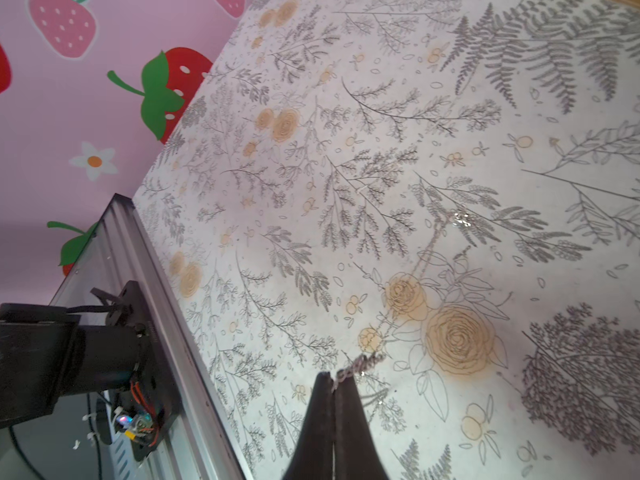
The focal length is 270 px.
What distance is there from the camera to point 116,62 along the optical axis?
0.425 metres

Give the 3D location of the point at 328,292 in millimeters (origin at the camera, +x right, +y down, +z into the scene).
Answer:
(7, 39, 221)

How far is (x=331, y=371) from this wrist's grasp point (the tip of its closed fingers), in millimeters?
115

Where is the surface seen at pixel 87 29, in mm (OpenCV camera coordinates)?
(-330, -278, 391)

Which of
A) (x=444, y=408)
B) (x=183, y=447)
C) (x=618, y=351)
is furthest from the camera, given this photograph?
(x=183, y=447)

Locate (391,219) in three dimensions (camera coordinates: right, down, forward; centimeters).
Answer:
(5.6, -1.5, 20.7)

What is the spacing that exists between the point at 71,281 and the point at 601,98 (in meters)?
0.740

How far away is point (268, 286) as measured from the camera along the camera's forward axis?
258 millimetres

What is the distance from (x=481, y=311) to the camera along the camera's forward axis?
15.9 centimetres

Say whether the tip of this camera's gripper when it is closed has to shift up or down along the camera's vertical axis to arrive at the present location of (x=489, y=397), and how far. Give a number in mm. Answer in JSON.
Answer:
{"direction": "down", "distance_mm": 33}

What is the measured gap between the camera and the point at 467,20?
21.4 centimetres

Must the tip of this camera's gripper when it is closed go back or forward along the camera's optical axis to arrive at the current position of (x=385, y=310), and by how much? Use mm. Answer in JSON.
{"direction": "forward", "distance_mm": 96}

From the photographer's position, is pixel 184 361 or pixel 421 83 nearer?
pixel 421 83

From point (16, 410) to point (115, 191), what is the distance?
15.15 inches

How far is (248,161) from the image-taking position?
326 millimetres

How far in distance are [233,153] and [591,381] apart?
371 millimetres

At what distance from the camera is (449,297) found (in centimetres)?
17.1

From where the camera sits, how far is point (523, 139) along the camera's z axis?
0.556 feet

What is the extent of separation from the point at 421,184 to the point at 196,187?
0.303m

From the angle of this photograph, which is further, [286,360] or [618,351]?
[286,360]

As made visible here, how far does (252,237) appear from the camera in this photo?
0.288m

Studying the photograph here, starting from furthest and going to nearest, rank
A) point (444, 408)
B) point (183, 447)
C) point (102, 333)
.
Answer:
1. point (102, 333)
2. point (183, 447)
3. point (444, 408)

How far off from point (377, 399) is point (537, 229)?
0.463ft

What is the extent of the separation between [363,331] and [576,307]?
12.4 cm

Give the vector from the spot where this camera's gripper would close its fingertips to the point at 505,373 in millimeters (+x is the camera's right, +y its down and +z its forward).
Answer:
(98, 20, 50)

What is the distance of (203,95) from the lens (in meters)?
0.438

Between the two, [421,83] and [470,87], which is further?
[421,83]
